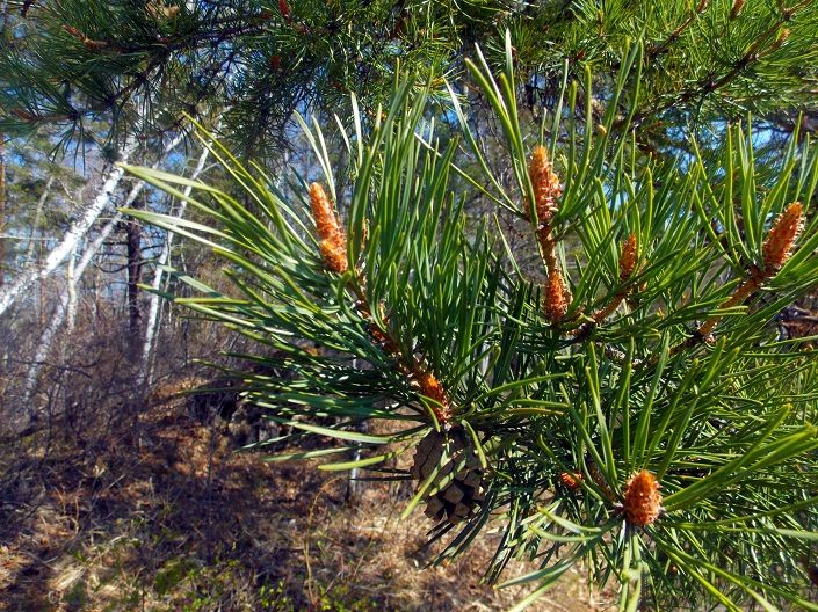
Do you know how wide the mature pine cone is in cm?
approximately 3.0 cm
